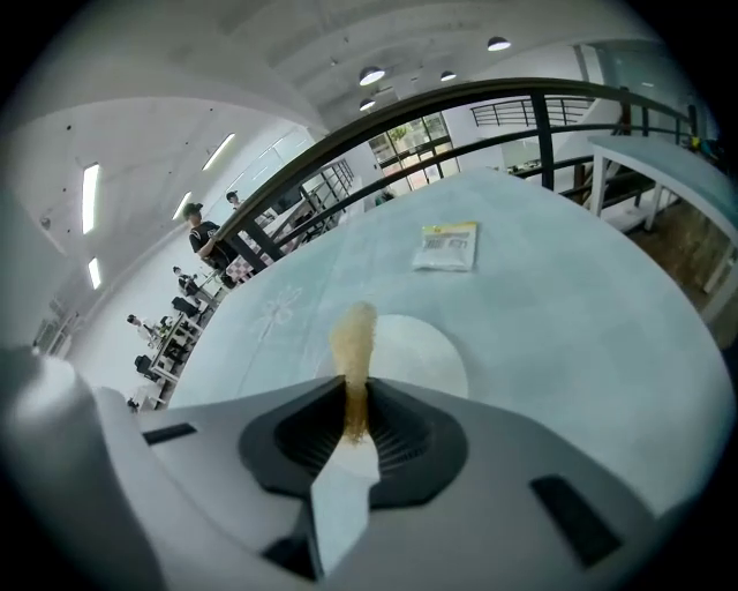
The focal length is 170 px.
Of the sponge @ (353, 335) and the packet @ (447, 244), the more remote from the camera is the packet.
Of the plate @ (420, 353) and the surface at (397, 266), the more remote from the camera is the surface at (397, 266).
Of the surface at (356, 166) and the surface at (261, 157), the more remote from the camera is the surface at (356, 166).
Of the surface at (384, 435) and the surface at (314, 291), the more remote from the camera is the surface at (314, 291).
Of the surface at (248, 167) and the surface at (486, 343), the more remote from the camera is the surface at (248, 167).
